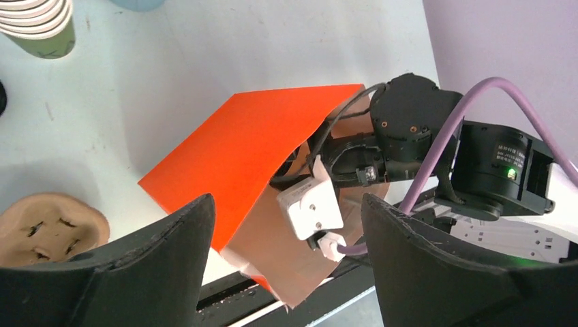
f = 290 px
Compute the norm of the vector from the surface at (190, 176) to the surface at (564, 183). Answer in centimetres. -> Roughly 37.1 centimetres
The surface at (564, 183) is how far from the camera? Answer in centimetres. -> Roughly 25.6 centimetres
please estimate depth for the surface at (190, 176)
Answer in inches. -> Roughly 13.6 inches
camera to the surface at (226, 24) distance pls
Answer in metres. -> Roughly 0.529 metres
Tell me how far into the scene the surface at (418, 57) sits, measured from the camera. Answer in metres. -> Roughly 0.770 metres
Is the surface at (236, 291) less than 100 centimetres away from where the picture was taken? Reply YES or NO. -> YES
